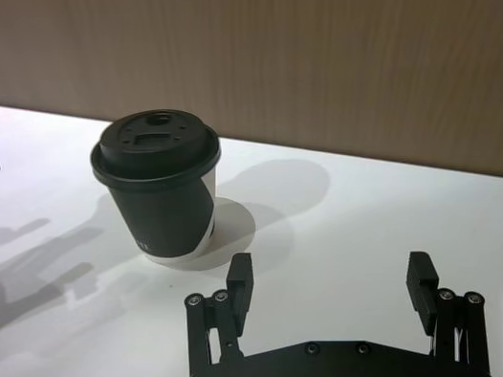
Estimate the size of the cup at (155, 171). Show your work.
Actual span ≈ 12.1 cm
Edges: (155, 110), (155, 261)
Apparent span = 261 - 110 = 151 px
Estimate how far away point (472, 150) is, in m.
0.41
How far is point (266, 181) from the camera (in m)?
0.42
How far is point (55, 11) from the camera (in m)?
0.44
